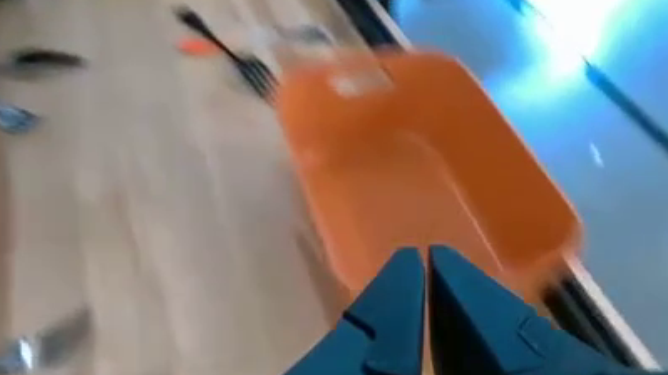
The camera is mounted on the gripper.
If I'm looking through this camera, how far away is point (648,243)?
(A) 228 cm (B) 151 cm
(B) 151 cm
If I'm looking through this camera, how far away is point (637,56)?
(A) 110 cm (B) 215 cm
(B) 215 cm
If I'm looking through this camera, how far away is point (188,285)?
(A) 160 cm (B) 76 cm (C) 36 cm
(C) 36 cm
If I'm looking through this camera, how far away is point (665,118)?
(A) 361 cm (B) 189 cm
(B) 189 cm
